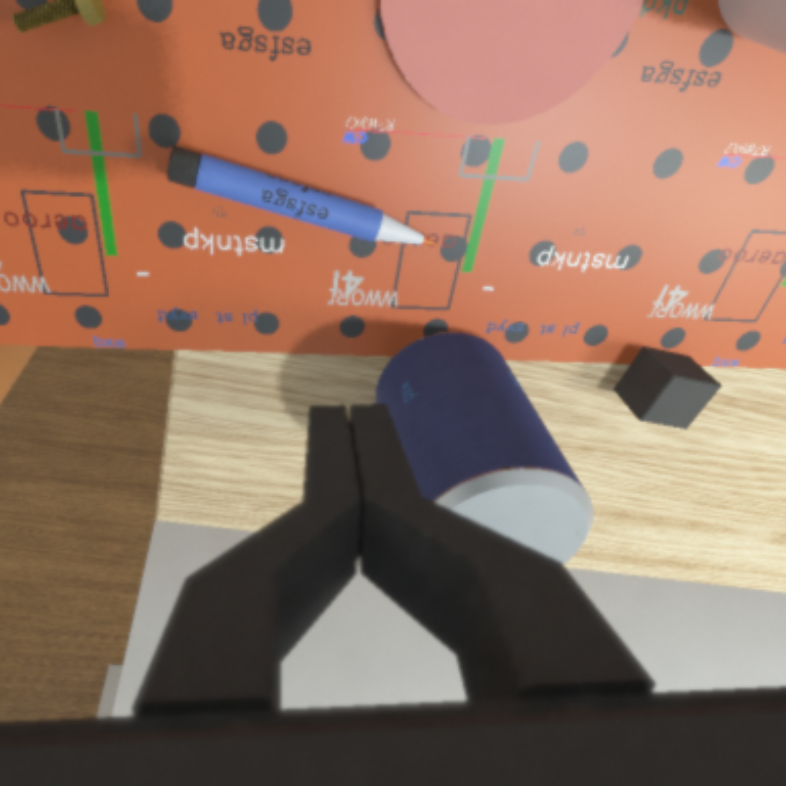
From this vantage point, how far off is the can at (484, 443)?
221 mm

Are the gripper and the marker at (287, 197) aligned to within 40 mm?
yes

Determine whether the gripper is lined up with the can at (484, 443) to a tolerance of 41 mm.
no

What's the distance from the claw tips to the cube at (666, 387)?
241 mm

